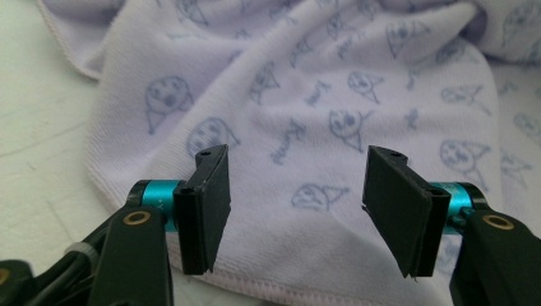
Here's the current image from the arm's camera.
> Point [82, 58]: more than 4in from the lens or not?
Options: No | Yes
Yes
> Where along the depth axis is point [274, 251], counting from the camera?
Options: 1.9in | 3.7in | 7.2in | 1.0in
3.7in
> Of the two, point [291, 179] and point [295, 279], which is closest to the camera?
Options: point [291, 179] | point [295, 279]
point [295, 279]
